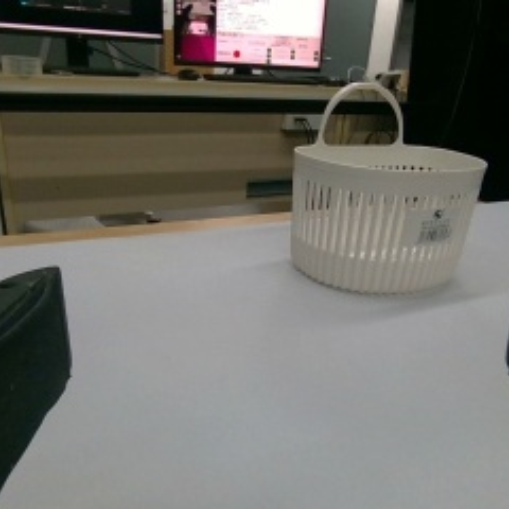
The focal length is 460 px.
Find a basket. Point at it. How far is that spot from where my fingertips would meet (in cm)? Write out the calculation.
Where the fingertips would meet: pixel (277, 285), depth: about 11.4 cm
Basket: pixel (384, 196), depth: about 32.9 cm
Ahead = object depth - fingertip depth = 32.9 - 11.4 = 21.5 cm
Right of the fingertips: about 9.5 cm
Down from the fingertips: about -4.9 cm
Straight-line distance = sqrt(ahead^2 + right^2 + down^2) = sqrt(21.5^2 + 9.5^2 + (-4.9)^2) = 24.0 cm
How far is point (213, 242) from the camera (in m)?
0.461
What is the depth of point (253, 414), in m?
0.231
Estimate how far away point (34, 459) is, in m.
0.198
